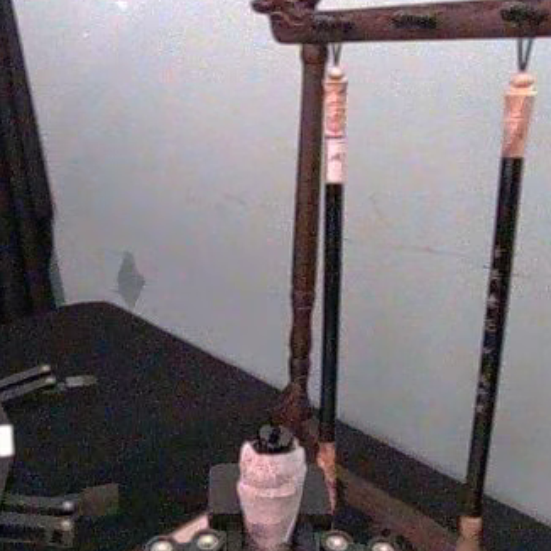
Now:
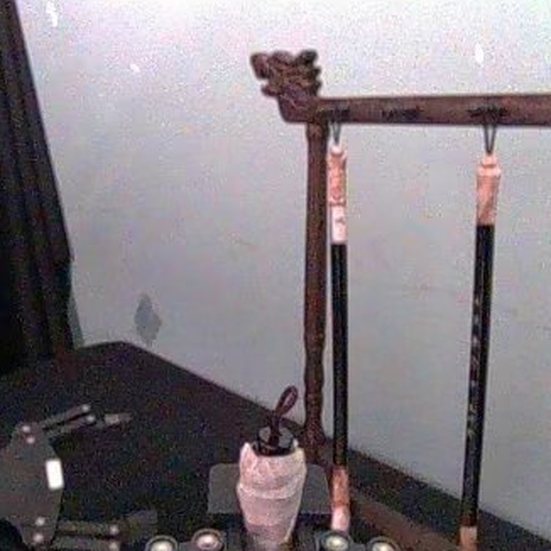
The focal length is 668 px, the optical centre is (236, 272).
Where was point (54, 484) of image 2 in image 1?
[3, 452]
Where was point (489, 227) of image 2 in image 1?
[517, 160]
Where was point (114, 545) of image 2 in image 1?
[66, 522]
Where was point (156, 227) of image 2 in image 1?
[141, 180]
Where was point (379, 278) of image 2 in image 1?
[378, 237]
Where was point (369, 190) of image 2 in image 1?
[371, 139]
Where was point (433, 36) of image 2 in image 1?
out of view
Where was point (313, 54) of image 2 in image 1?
out of view
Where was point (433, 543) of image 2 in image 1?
[429, 532]
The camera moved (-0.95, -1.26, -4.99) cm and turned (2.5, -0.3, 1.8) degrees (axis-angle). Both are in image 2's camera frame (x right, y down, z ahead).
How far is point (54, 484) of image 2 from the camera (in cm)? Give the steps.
Same point in image 1: (3, 452)
Lens distortion: small
Without the rotation = (3, 452) rotated by (-2.5, 0.3, -1.8) degrees = (10, 491)
Disparity in x = 10 - 54 = -44 px
Pixels from centre = 10 - 236 = -226 px
Depth = (focal length × move right - pixels from centre × move ahead) / disparity = (668 × (-0.95) - (-226) × (-4.99)) / (-44) = (-634.6 - 1127.74) / (-44) = -1762.34 / (-44) = 40.1 cm
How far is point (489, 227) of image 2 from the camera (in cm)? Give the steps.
Same point in image 1: (517, 160)
Lens distortion: small
Without the rotation = (517, 160) rotated by (-2.5, 0.3, -1.8) degrees = (516, 181)
Disparity in y = 181 - 227 = -46 px
Pixels from centre = 181 - 272 = -91 px
Depth = (focal length × move down - pixels from centre × move ahead) / disparity = (668 × (-1.26) - (-91) × (-4.99)) / (-46) = (-841.68 - 454.09) / (-46) = -1295.77 / (-46) = 28.2 cm
